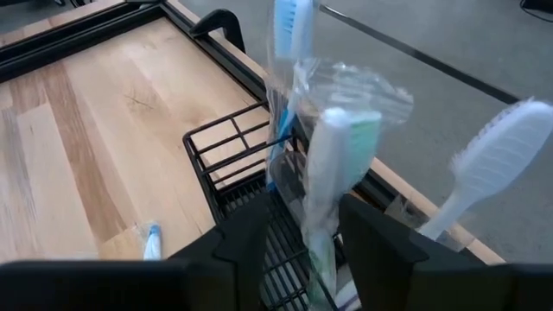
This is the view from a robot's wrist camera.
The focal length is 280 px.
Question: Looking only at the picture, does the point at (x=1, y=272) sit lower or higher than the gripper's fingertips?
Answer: lower

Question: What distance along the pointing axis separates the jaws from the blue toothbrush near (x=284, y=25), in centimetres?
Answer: 4.0

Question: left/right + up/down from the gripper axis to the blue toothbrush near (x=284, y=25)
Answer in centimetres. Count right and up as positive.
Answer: [-0.7, 6.6]

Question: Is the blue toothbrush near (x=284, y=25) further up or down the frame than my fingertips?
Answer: up

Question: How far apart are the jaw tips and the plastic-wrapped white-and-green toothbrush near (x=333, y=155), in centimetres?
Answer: 2.4

